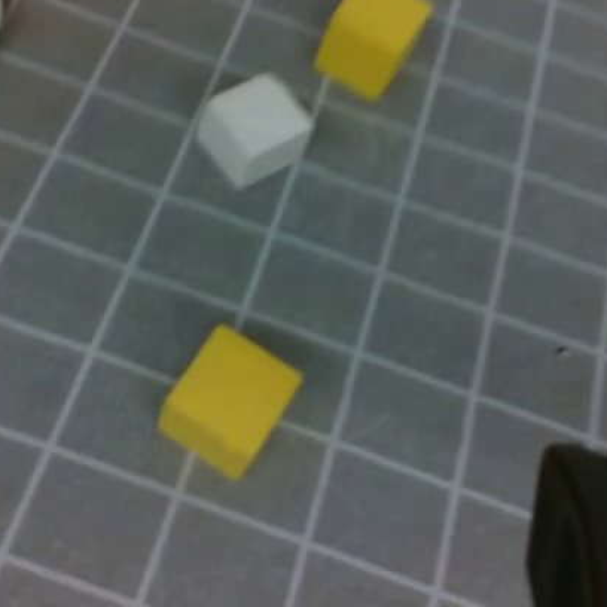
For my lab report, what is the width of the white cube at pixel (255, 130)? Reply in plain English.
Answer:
4.3 centimeters
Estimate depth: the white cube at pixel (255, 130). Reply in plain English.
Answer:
I'd say 37.6 centimeters.
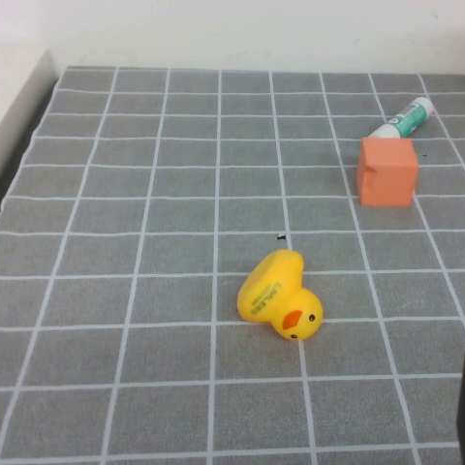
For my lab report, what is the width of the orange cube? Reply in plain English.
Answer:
4.2 centimeters
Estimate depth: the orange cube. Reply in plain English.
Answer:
I'd say 41.3 centimeters.
